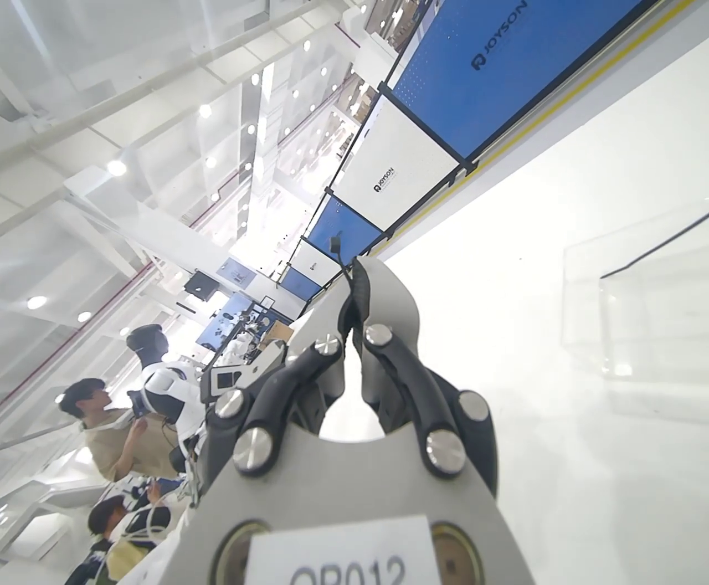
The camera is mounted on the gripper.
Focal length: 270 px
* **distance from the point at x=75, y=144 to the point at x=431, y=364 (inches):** 215.8
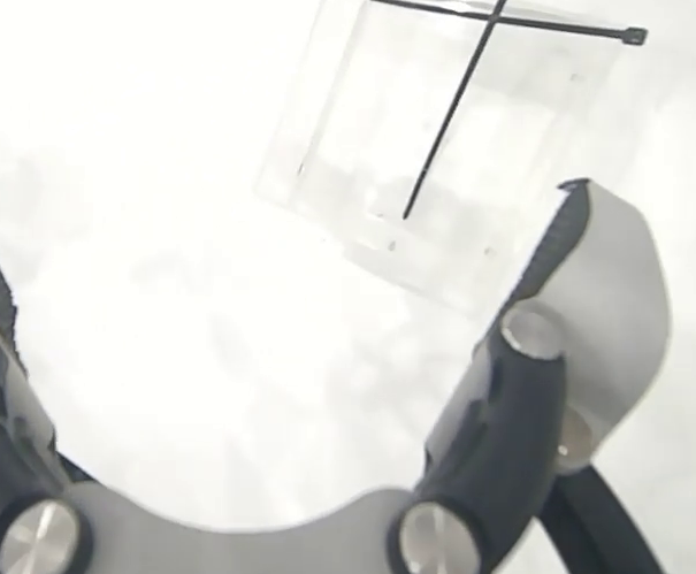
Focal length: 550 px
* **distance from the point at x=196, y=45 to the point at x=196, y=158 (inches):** 2.1
